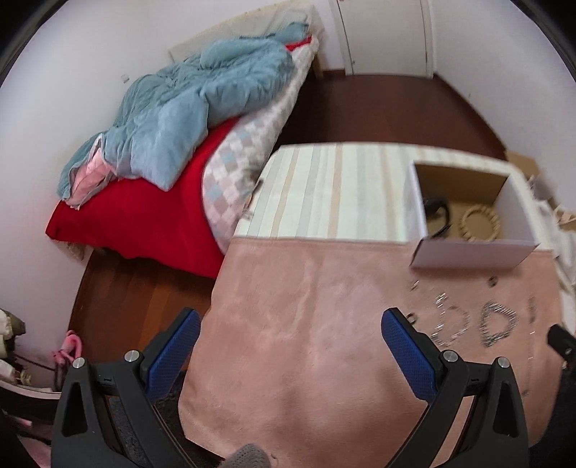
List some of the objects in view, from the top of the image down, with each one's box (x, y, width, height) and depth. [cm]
bed: [46, 0, 276, 278], 44.7 cm
blue comforter: [58, 39, 236, 161], 38.8 cm
red blanket: [46, 118, 192, 160], 50.5 cm
striped tablecloth: [234, 143, 316, 106], 33.2 cm
pink leather mat: [179, 238, 382, 230], 23.0 cm

